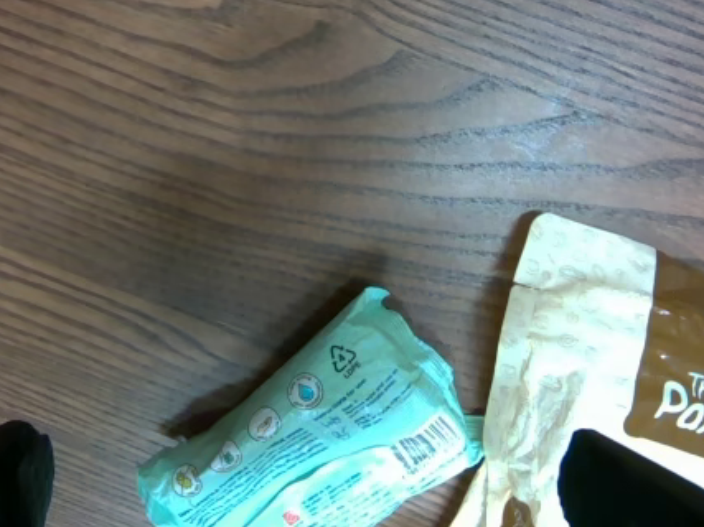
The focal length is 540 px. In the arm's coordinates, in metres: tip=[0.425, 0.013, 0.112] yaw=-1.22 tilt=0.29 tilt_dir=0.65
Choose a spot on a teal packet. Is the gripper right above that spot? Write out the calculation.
Teal packet: pixel (347, 437)
Going straight down, the gripper lands at: (323, 298)
Error right in the image ≈ 0.011 m
Error up in the image ≈ -0.046 m
Image right, in the arm's axes = (cos(yaw), sin(yaw)) = (cos(-1.22), sin(-1.22)) = (0.344, -0.939)
Image up, in the arm's axes = (-sin(yaw), cos(yaw)) = (0.939, 0.344)
Move = error right · image right + error up · image up = 0.011 · (0.344, -0.939) + (-0.046) · (0.939, 0.344) = (-0.039, -0.026) m
Target = tip + move = (0.425, 0.013) + (-0.039, -0.026) = (0.386, -0.013) m
Distance to move = √((-0.039)² + (-0.026)²) = 0.047 m
Lined up (within 0.02 m)? 0.047 ≥ 0.02, so no
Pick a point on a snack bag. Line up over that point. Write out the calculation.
Snack bag: pixel (657, 356)
Going straight down, the gripper lands at: (323, 298)
Error right in the image ≈ 0.110 m
Error up in the image ≈ -0.008 m
Image right, in the arm's axes = (cos(yaw), sin(yaw)) = (cos(-1.22), sin(-1.22)) = (0.344, -0.939)
Image up, in the arm's axes = (-sin(yaw), cos(yaw)) = (0.939, 0.344)
Move = error right · image right + error up · image up = 0.110 · (0.344, -0.939) + (-0.008) · (0.939, 0.344) = (0.030, -0.106) m
Target = tip + move = (0.425, 0.013) + (0.030, -0.106) = (0.455, -0.093) m
Distance to move = √(0.030² + (-0.106)²) = 0.110 m
Lined up before the move (within 0.02 m)? 0.110 ≥ 0.02, so no
